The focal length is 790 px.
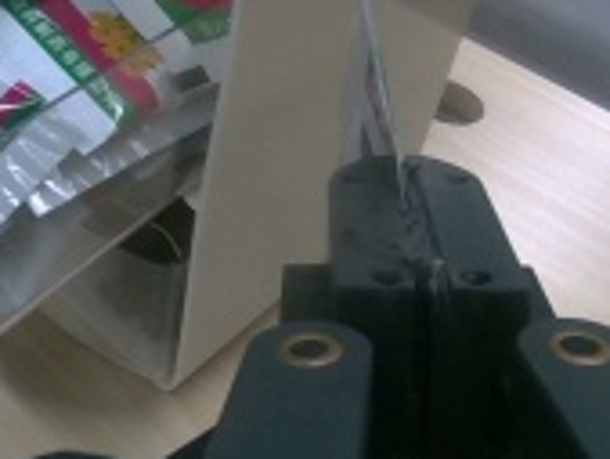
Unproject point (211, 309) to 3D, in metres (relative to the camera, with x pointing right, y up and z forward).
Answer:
(-0.030, -0.025, 0.258)

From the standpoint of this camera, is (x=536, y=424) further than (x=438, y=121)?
No

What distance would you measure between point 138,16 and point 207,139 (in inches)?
1.44

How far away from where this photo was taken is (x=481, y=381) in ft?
0.267

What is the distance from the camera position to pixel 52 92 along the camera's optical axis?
0.171 meters

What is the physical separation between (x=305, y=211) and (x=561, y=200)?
0.199 metres

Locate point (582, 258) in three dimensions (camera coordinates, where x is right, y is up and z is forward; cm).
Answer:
(13.9, -1.4, 38.9)

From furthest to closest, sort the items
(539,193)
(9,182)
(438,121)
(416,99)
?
(438,121) → (539,193) → (416,99) → (9,182)

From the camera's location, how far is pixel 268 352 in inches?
2.89

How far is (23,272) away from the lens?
0.616 ft

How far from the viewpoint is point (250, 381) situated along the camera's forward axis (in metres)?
0.069

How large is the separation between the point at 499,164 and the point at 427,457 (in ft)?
1.202

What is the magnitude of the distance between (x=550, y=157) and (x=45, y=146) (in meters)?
0.343

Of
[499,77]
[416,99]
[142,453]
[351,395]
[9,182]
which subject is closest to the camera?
[351,395]

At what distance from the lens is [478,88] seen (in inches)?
19.18

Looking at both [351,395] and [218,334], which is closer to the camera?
[351,395]

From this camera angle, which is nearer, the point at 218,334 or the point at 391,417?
the point at 391,417

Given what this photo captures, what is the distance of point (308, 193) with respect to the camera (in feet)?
0.879

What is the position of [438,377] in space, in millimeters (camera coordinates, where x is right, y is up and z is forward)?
(14, -15, 82)

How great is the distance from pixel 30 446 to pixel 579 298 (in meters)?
0.244

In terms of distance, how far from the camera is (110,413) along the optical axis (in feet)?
0.922

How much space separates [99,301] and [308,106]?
0.298ft

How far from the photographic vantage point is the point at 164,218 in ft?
0.734
